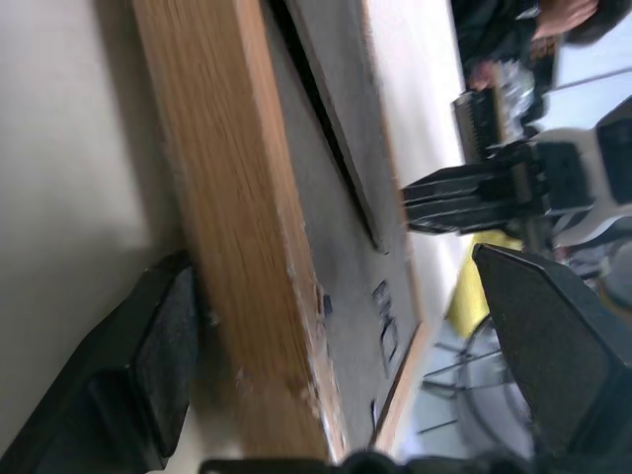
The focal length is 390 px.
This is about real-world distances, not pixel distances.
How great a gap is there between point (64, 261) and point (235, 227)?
3.2 centimetres

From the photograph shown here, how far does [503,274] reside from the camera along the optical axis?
0.297 ft

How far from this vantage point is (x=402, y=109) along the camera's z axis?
287 millimetres

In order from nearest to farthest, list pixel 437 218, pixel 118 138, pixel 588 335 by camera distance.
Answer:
1. pixel 588 335
2. pixel 118 138
3. pixel 437 218

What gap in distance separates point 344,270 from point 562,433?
7.1 centimetres

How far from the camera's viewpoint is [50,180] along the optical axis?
72 mm

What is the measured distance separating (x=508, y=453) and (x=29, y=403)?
75 mm

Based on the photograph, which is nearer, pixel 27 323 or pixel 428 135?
pixel 27 323

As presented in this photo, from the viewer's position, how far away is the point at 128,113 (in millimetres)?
86

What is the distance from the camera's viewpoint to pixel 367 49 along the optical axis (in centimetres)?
17.4

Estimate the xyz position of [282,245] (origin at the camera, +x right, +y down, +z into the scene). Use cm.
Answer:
(-0.7, 0.1, 7.8)

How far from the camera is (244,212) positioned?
7.9 centimetres

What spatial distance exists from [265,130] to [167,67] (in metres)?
0.024

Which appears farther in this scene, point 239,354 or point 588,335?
point 239,354

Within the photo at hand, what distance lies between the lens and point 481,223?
0.606 feet

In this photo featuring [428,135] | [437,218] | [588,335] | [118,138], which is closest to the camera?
[588,335]

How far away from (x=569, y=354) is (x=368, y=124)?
124mm

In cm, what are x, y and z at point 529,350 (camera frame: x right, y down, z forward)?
(4.4, 2.3, 7.9)

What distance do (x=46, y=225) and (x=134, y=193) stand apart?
19 mm

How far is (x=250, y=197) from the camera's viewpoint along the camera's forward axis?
7.7cm

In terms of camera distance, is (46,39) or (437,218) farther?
(437,218)

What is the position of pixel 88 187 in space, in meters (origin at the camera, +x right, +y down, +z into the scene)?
(-0.046, -0.010, 0.077)

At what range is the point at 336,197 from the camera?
12.3 cm
